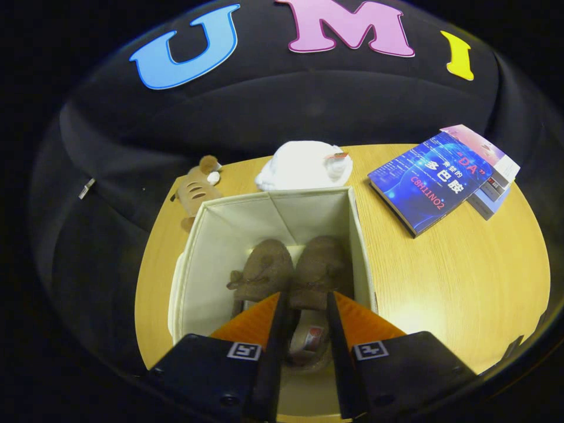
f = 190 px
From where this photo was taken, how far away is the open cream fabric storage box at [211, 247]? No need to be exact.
0.25 metres
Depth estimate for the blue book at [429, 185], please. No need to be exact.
0.29 metres
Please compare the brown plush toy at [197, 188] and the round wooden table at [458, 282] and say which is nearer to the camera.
the round wooden table
